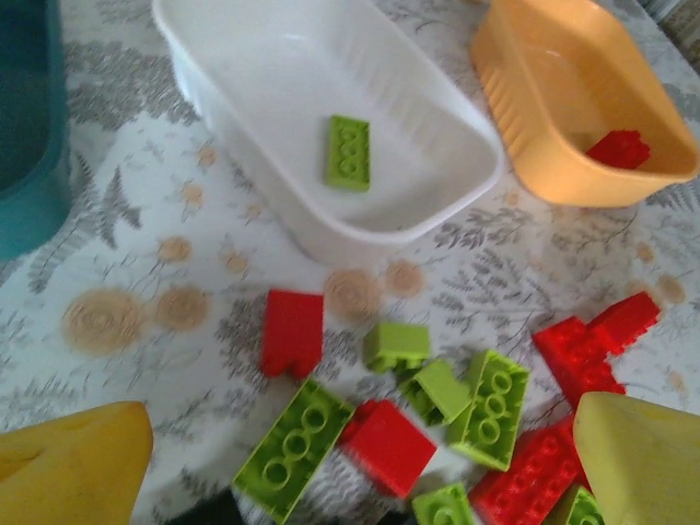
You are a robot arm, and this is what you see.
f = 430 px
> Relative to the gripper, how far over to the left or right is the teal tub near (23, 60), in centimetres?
Estimate: 22.9 cm left.
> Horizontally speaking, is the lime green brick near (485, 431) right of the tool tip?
Yes
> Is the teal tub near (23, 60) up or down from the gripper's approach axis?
In the end effector's frame, pointing straight at the teal tub near (23, 60) requires the gripper to move up.
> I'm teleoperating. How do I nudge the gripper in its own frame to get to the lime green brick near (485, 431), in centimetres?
Move the gripper 7.6 cm right, 12.8 cm down and 11.4 cm forward.
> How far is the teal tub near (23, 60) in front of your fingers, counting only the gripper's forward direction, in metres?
Something like 0.251 m.
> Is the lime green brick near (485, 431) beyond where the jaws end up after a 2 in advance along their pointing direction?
Yes
